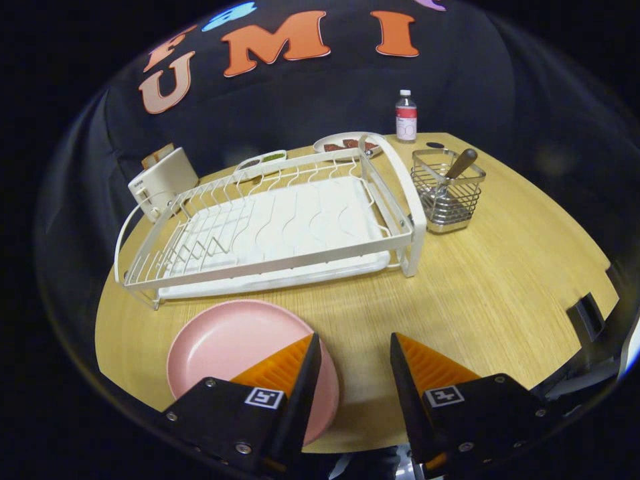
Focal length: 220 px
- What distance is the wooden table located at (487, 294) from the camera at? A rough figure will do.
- 18cm
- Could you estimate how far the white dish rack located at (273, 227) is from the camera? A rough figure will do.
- 33cm
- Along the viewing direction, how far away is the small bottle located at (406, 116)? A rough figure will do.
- 45cm
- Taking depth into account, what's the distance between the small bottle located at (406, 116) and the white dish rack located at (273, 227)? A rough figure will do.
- 46cm
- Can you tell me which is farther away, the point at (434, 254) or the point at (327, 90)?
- the point at (327, 90)
